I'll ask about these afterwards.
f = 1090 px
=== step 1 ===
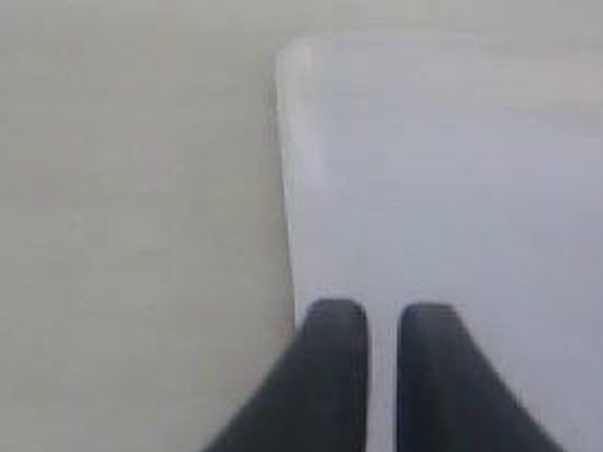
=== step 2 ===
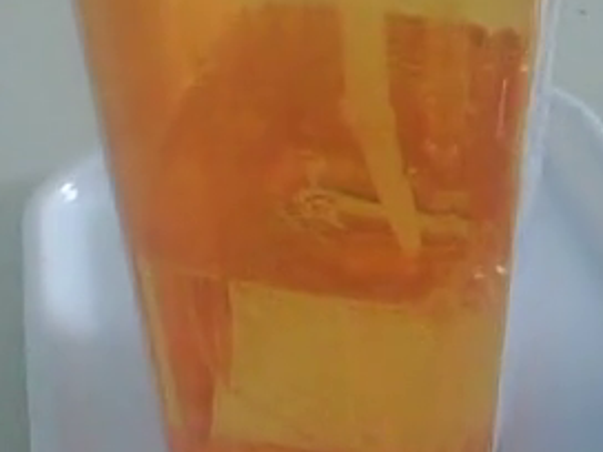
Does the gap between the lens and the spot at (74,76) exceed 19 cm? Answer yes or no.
yes
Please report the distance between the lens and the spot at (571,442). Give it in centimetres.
It's 30.8 cm away.
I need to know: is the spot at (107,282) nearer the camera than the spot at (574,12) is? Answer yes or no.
yes
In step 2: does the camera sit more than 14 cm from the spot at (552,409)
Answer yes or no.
yes
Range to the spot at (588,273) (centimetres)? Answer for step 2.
It's roughly 35.1 cm from the lens.
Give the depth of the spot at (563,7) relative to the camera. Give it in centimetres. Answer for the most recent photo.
It's roughly 46.9 cm from the lens.
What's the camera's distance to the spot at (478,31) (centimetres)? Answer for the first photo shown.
Its depth is about 53.0 cm.
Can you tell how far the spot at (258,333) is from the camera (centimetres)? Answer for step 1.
Around 36.7 cm.
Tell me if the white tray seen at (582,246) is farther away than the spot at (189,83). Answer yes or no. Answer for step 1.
no
